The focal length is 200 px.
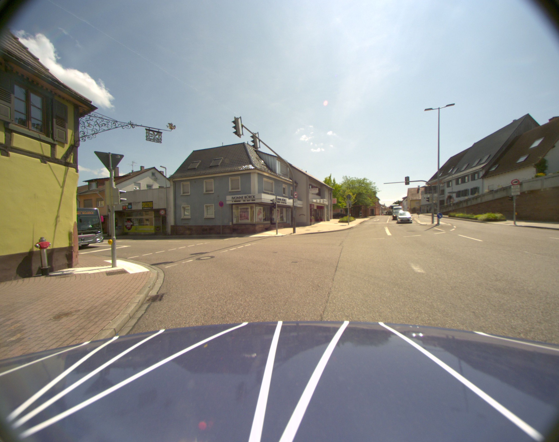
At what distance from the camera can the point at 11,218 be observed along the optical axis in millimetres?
5671

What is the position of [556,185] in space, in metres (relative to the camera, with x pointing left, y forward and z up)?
(-26.47, 18.84, 3.62)

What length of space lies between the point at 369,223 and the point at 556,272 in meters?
25.1

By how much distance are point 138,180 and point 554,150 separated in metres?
59.1

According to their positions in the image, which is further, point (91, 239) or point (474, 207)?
point (474, 207)

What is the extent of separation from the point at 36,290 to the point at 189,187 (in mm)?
18780

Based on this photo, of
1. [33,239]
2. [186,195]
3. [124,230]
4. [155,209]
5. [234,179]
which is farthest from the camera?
[124,230]

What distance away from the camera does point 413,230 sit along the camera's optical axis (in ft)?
58.5

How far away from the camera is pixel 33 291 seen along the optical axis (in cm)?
515

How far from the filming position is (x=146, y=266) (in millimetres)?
8363

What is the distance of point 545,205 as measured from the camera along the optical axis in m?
20.4

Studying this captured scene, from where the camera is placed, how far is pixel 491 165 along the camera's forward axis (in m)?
35.5

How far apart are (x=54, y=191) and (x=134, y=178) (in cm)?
2931

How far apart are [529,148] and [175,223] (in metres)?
51.1

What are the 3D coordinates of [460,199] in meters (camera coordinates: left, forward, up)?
(-33.04, 36.08, 4.43)

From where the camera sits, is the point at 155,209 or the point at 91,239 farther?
the point at 155,209

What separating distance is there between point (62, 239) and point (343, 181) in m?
51.0

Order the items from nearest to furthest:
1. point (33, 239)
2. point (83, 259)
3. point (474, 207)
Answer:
point (33, 239), point (83, 259), point (474, 207)

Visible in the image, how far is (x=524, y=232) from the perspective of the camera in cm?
1429

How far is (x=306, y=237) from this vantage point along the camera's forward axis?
15.9 m

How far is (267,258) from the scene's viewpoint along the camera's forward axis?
8.38m

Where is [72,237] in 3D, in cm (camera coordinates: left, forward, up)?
(786, 740, -55)

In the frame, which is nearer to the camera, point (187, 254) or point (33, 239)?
point (33, 239)
